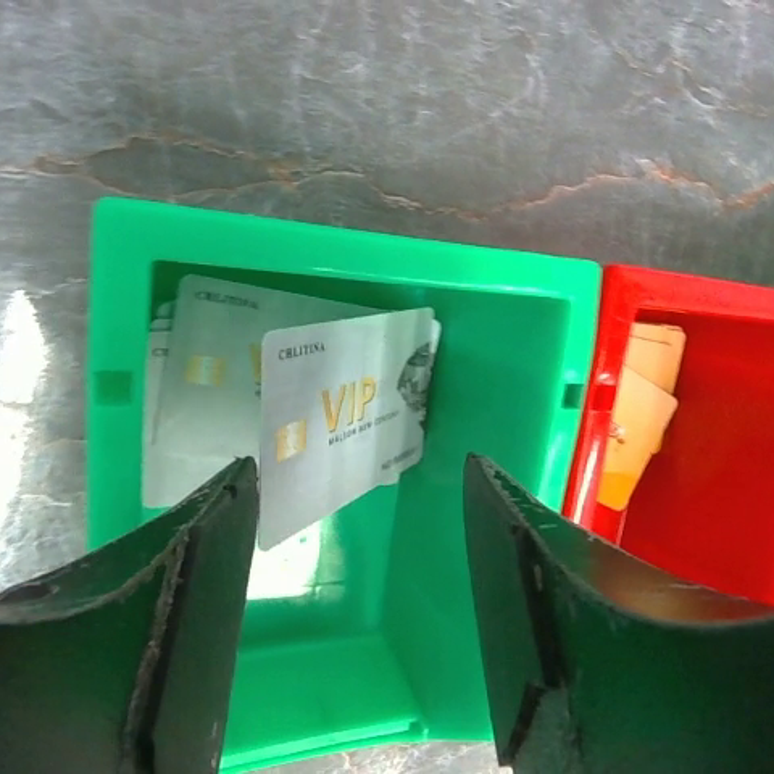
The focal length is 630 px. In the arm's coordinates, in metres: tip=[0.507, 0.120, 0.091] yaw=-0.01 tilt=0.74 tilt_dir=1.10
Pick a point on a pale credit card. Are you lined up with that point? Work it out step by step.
Pale credit card: at (345, 386)
Where the gripper would land if lowered vertically: (313, 432)
Error right in the picture ≈ 0.013 m
Error up in the picture ≈ 0.012 m
Picture right, in the arm's axes = (cos(yaw), sin(yaw)) = (cos(-0.01), sin(-0.01)) = (1.000, -0.010)
Picture up, in the arm's axes = (-sin(yaw), cos(yaw)) = (0.010, 1.000)
Move = error right × picture right + error up × picture up = 0.013 × (1.000, -0.010) + 0.012 × (0.010, 1.000) = (0.013, 0.012) m
Target = tip + move = (0.507, 0.120) + (0.013, 0.012) = (0.520, 0.132) m
Length of the move = √(0.013² + 0.012²) = 0.018 m
Lined up (within 0.02 m)? 0.018 < 0.02, so yes
